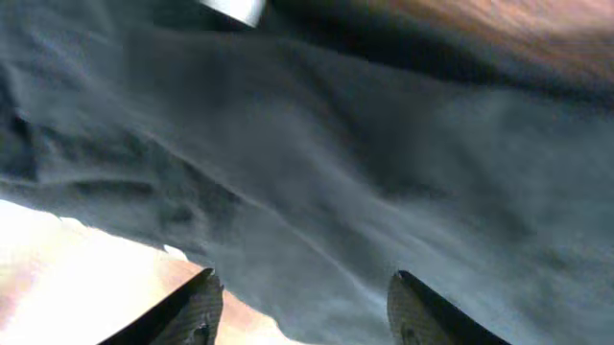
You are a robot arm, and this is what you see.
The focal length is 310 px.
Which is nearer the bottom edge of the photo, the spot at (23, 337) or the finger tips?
The spot at (23, 337) is nearer the bottom of the photo than the finger tips.
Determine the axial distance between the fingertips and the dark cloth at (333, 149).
2.6 in or so.
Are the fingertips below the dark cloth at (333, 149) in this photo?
Yes.
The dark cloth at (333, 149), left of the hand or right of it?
Right.
